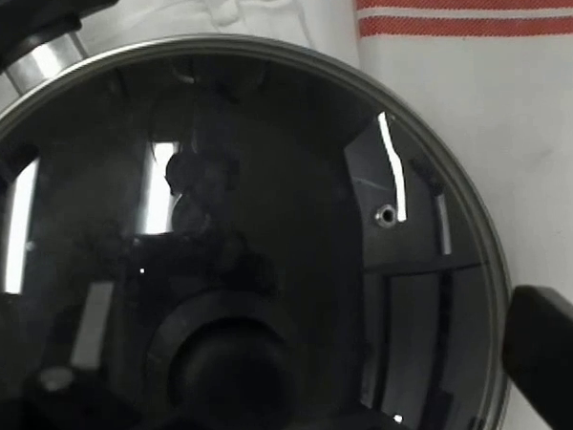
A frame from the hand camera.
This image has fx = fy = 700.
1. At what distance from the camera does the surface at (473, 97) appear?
Approx. 408 mm
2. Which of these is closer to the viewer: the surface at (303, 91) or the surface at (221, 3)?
The surface at (303, 91)
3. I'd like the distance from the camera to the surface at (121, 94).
Approx. 275 mm
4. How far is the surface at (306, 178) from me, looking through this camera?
Approx. 296 mm
